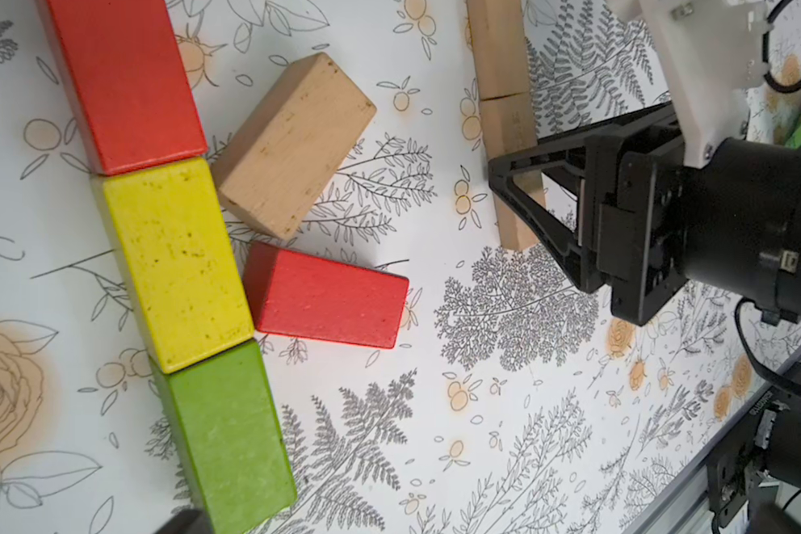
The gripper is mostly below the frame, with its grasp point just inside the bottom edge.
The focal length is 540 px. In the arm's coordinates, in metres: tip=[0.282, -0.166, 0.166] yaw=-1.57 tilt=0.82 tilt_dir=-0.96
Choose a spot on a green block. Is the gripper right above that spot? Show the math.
Green block: pixel (216, 397)
Where the gripper would land: (242, 374)
Offset right in the image ≈ -0.008 m
Offset up in the image ≈ -0.005 m
Image right, in the arm's axes = (cos(yaw), sin(yaw)) = (cos(-1.57), sin(-1.57)) = (0.001, -1.000)
Image up, in the arm's axes = (-sin(yaw), cos(yaw)) = (1.000, 0.001)
Move = offset right * image right + offset up * image up = -0.008 * (0.001, -1.000) + (-0.005) * (1.000, 0.001) = (-0.005, 0.008) m
Goal = tip + move = (0.282, -0.166) + (-0.005, 0.008) = (0.277, -0.158) m
Distance to move = sqrt((-0.005)^2 + 0.008^2) = 0.009 m
Lined up (within 0.02 m)? 0.009 < 0.02, so yes
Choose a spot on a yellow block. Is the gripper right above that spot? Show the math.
Yellow block: pixel (157, 204)
Where the gripper would land: (242, 374)
Offset right in the image ≈ -0.025 m
Offset up in the image ≈ 0.054 m
Image right, in the arm's axes = (cos(yaw), sin(yaw)) = (cos(-1.57), sin(-1.57)) = (0.001, -1.000)
Image up, in the arm's axes = (-sin(yaw), cos(yaw)) = (1.000, 0.001)
Move = offset right * image right + offset up * image up = -0.025 * (0.001, -1.000) + 0.054 * (1.000, 0.001) = (0.054, 0.025) m
Goal = tip + move = (0.282, -0.166) + (0.054, 0.025) = (0.336, -0.141) m
Distance to move = sqrt(0.054^2 + 0.025^2) = 0.060 m
Lined up (within 0.02 m)? 0.060 >= 0.02, so no
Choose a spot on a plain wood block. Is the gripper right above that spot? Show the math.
Plain wood block: pixel (276, 164)
Where the gripper would land: (242, 374)
Offset right in the image ≈ 0.012 m
Offset up in the image ≈ 0.067 m
Image right, in the arm's axes = (cos(yaw), sin(yaw)) = (cos(-1.57), sin(-1.57)) = (0.001, -1.000)
Image up, in the arm's axes = (-sin(yaw), cos(yaw)) = (1.000, 0.001)
Move = offset right * image right + offset up * image up = 0.012 * (0.001, -1.000) + 0.067 * (1.000, 0.001) = (0.067, -0.012) m
Goal = tip + move = (0.282, -0.166) + (0.067, -0.012) = (0.349, -0.178) m
Distance to move = sqrt(0.067^2 + (-0.012)^2) = 0.068 m
Lined up (within 0.02 m)? 0.068 >= 0.02, so no
